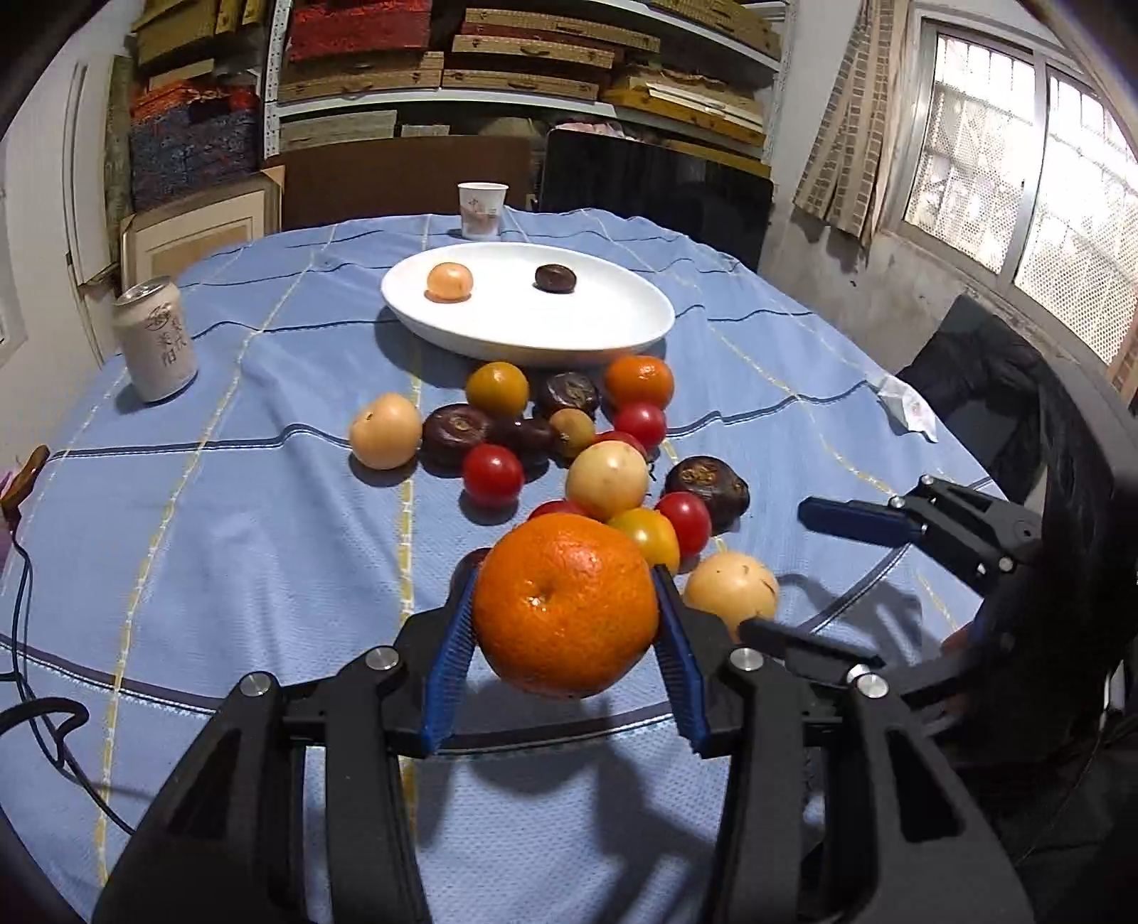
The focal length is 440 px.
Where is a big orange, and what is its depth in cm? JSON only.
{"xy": [566, 605], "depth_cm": 9.1}
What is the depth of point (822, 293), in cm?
144.3
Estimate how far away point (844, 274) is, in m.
1.315
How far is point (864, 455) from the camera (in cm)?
29.9
